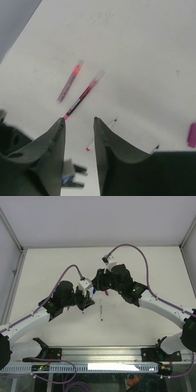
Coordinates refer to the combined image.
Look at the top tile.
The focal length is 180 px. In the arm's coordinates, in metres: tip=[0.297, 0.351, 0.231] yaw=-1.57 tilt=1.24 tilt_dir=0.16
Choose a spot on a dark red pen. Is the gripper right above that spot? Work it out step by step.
Dark red pen: pixel (83, 94)
Going straight down, the gripper lands at: (131, 141)
Gap right in the picture ≈ -0.096 m
Gap up in the picture ≈ 0.108 m
Picture right, in the arm's axes = (cos(yaw), sin(yaw)) = (cos(-1.57), sin(-1.57)) = (0.001, -1.000)
Picture up, in the arm's axes = (-sin(yaw), cos(yaw)) = (1.000, 0.001)
Move = gap right × picture right + gap up × picture up = -0.096 × (0.001, -1.000) + 0.108 × (1.000, 0.001) = (0.108, 0.096) m
New position = tip + move = (0.297, 0.351) + (0.108, 0.096) = (0.405, 0.447) m
Length of the move = √(0.108² + 0.096²) = 0.144 m
Lined up (within 0.02 m)? 0.144 ≥ 0.02, so no
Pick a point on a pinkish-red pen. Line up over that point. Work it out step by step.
Pinkish-red pen: pixel (70, 81)
Going straight down, the gripper lands at: (131, 141)
Gap right in the picture ≈ -0.132 m
Gap up in the picture ≈ 0.146 m
Picture right, in the arm's axes = (cos(yaw), sin(yaw)) = (cos(-1.57), sin(-1.57)) = (0.001, -1.000)
Picture up, in the arm's axes = (-sin(yaw), cos(yaw)) = (1.000, 0.001)
Move = gap right × picture right + gap up × picture up = -0.132 × (0.001, -1.000) + 0.146 × (1.000, 0.001) = (0.146, 0.132) m
New position = tip + move = (0.297, 0.351) + (0.146, 0.132) = (0.443, 0.483) m
Length of the move = √(0.146² + 0.132²) = 0.197 m
Lined up before the move (within 0.02 m)? 0.197 ≥ 0.02, so no
